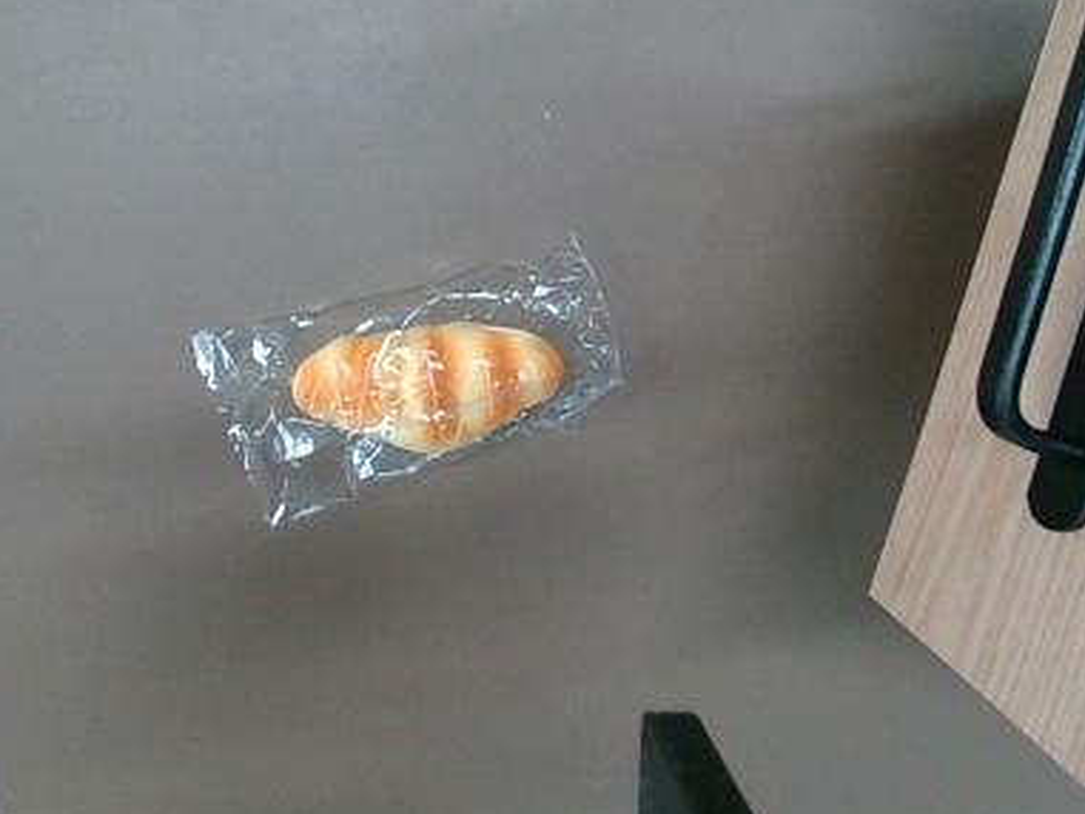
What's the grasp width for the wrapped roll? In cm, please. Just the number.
6.2
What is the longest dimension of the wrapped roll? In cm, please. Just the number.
13.0
